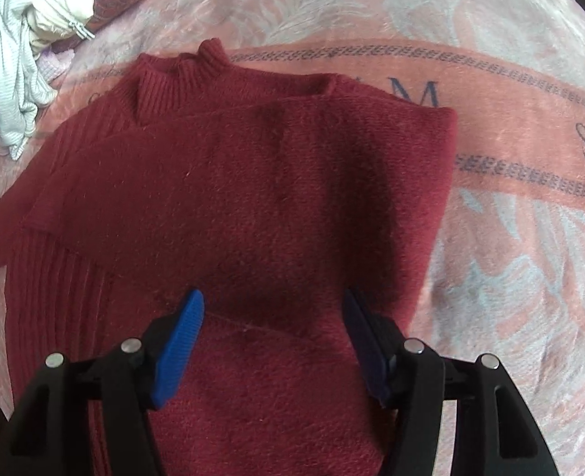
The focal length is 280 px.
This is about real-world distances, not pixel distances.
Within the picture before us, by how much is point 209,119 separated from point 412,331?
0.211 metres

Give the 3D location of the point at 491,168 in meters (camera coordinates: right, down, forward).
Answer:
(0.146, -0.048, 0.161)

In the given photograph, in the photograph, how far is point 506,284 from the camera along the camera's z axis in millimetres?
146

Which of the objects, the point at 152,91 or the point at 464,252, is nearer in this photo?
the point at 464,252

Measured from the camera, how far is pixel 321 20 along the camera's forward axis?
0.727 feet

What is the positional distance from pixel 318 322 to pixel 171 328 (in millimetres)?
93

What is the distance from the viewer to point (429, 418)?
0.050 meters

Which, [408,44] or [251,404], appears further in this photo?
[408,44]

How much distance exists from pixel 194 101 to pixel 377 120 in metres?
0.152

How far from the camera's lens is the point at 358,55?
20.0 cm

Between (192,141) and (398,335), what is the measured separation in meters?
0.197

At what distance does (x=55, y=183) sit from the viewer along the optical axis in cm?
23.7

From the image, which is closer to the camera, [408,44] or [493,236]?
[493,236]

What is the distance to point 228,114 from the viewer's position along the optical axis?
0.643 ft

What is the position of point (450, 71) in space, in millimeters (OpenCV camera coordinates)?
(140, -140, 180)

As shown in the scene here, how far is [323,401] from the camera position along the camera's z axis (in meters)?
0.149

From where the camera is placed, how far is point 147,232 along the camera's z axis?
19.8 centimetres
